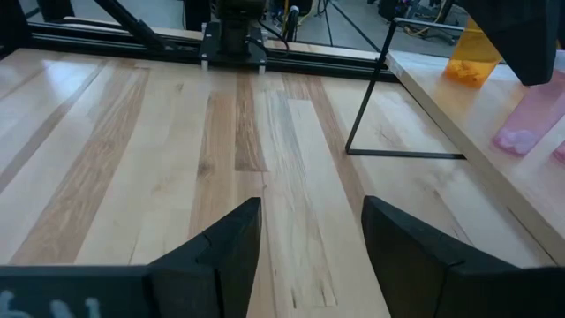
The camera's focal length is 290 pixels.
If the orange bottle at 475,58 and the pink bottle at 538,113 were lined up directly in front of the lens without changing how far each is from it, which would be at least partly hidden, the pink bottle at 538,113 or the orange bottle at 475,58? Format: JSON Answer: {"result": "the orange bottle"}
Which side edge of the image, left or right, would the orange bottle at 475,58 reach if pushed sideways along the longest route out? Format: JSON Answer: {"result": "left"}
